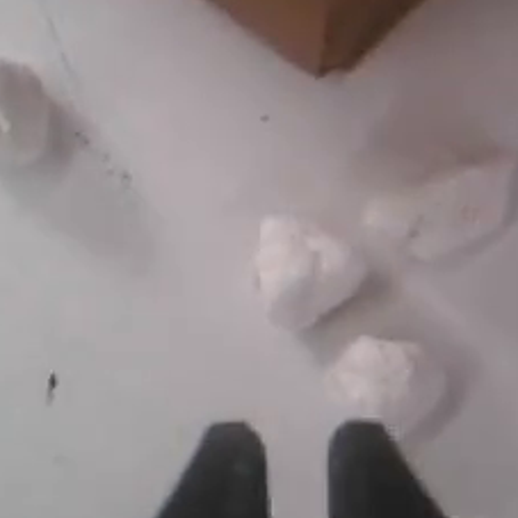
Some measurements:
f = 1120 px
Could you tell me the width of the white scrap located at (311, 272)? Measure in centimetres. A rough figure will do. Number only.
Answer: 2
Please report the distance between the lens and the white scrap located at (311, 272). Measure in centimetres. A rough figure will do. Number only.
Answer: 22
